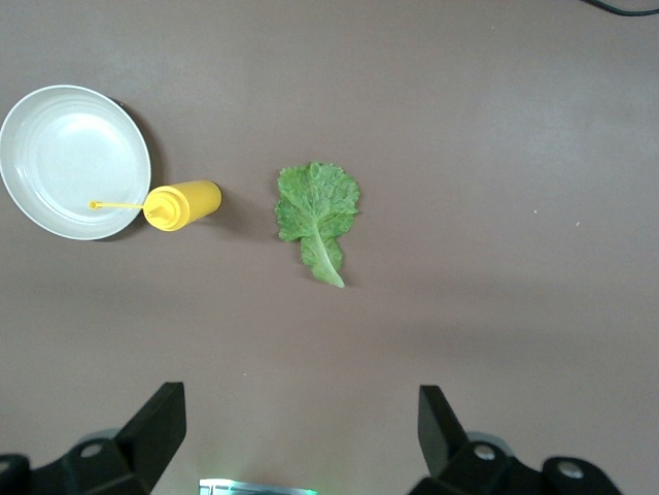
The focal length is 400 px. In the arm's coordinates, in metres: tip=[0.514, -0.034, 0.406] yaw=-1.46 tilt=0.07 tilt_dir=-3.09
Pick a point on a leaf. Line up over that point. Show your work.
Leaf: pixel (319, 195)
Going straight down, the gripper lands at: (322, 241)
Gap right in the image ≈ -0.003 m
Gap up in the image ≈ 0.062 m
Image right, in the arm's axes = (cos(yaw), sin(yaw)) = (cos(-1.46), sin(-1.46)) = (0.111, -0.994)
Image up, in the arm's axes = (-sin(yaw), cos(yaw)) = (0.994, 0.111)
Move = gap right × image right + gap up × image up = -0.003 × (0.111, -0.994) + 0.062 × (0.994, 0.111) = (0.061, 0.010) m
Target = tip + move = (0.514, -0.034) + (0.061, 0.010) = (0.575, -0.024) m
Distance to move = √(0.061² + 0.010²) = 0.062 m
Lined up to begin with (within 0.02 m)? 0.062 ≥ 0.02, so no
